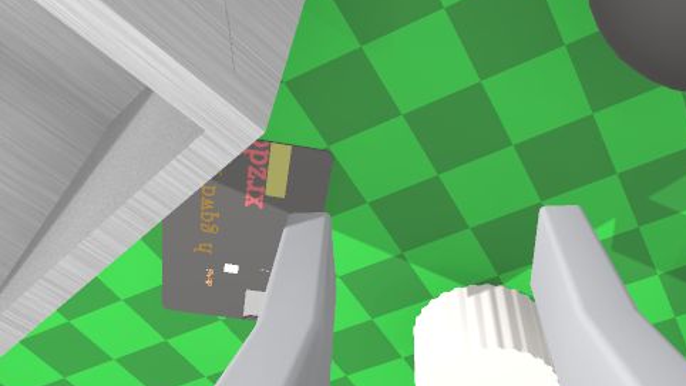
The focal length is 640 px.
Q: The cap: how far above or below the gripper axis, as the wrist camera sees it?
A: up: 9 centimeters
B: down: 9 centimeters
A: B
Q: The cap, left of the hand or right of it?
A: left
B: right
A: B
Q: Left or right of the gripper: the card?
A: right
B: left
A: B
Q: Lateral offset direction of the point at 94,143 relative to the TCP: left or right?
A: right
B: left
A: B
